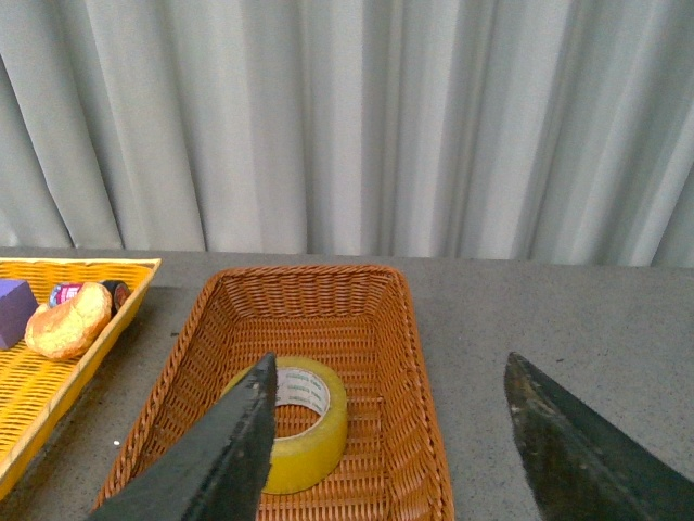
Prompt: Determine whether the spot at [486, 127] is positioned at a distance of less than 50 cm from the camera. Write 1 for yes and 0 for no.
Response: 0

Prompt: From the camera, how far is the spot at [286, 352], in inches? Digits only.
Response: 19.5

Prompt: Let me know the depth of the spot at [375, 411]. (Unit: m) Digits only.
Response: 0.425

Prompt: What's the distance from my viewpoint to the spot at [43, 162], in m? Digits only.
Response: 0.638

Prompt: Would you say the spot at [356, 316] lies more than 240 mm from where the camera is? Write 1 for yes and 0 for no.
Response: 1

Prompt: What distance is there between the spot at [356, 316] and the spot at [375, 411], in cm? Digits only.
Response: 15.2

